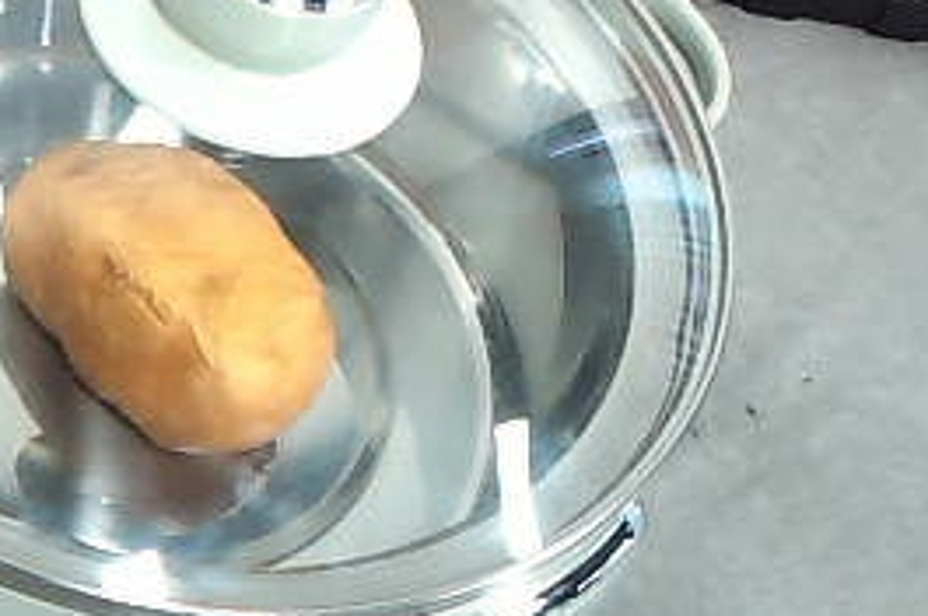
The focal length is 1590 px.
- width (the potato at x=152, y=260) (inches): 2.4
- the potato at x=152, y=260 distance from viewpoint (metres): 0.371
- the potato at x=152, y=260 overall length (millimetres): 89
